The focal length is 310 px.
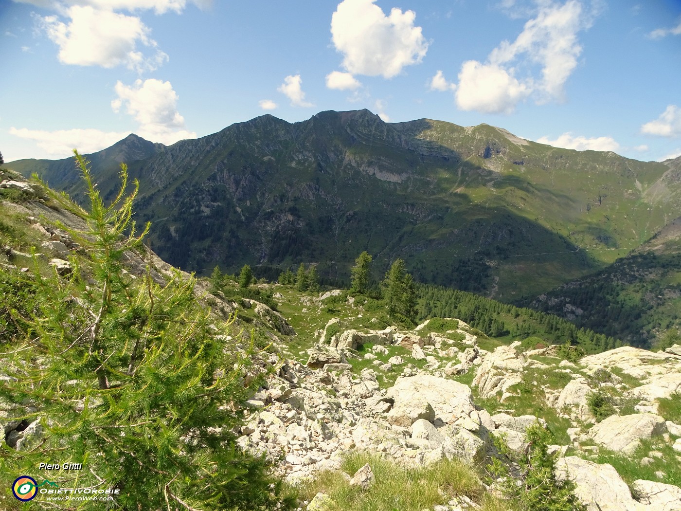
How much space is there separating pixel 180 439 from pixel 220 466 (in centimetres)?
163

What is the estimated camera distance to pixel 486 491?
803 cm

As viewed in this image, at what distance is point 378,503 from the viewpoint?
6.82 metres

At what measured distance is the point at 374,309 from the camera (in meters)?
61.8

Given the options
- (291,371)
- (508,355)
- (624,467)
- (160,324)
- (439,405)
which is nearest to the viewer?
(160,324)

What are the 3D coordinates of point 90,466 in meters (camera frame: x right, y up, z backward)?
(-3.57, -3.02, -4.36)

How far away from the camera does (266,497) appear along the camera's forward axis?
18.8 feet

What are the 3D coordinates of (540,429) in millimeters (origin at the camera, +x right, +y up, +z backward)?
(4898, -4255, -7469)

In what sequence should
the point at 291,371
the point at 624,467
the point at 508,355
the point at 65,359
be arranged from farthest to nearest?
the point at 508,355 > the point at 291,371 > the point at 624,467 > the point at 65,359

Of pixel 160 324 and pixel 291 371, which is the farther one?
pixel 291 371

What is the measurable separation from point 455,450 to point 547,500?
3.45 metres

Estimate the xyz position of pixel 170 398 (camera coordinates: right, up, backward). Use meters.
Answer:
(-2.54, -2.14, -4.57)

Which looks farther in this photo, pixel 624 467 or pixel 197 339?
pixel 624 467

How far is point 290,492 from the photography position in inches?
277

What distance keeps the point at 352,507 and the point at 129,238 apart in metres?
7.38

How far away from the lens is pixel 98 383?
4.80m

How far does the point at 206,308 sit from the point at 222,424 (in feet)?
7.96

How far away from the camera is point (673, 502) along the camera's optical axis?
9312 mm

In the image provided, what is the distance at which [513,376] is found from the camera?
23000mm

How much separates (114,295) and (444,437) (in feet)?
38.3

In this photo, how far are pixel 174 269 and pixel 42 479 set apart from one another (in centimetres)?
350

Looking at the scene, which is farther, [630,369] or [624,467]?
[630,369]

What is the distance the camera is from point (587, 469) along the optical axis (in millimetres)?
9977
